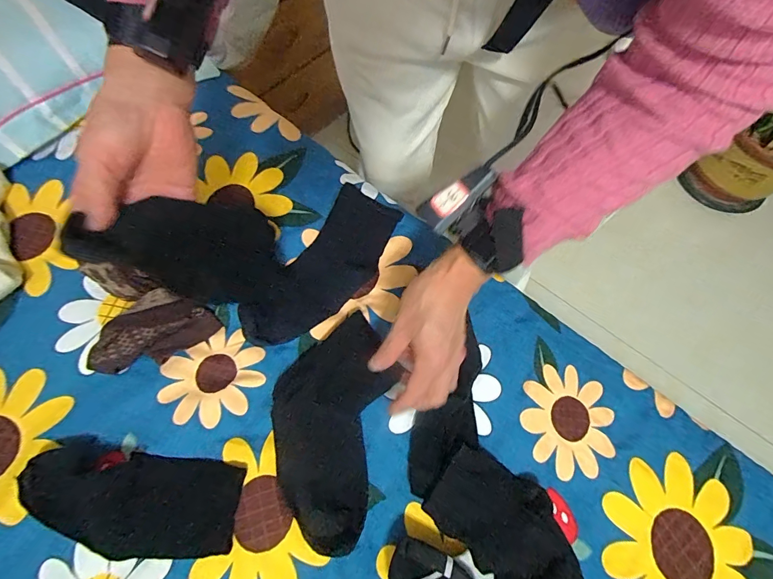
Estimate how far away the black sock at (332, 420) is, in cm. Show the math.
Edges: (360, 311), (303, 537)
Physical span ≈ 23.8 cm
Span in pixels = √((360 − 303)² + (537 − 311)²) = 233 px
Focal length ≈ 400 px
Depth = focal length × physical span ÷ span in pixels = 400 × 23.8 ÷ 233 = 40.9 cm
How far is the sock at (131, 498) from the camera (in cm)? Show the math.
Edges: (18, 482), (234, 523)
Physical span ≈ 20.6 cm
Span in pixels = √((234 − 18)² + (523 − 482)²) = 220 px
Depth = focal length × physical span ÷ span in pixels = 400 × 20.6 ÷ 220 = 37.5 cm
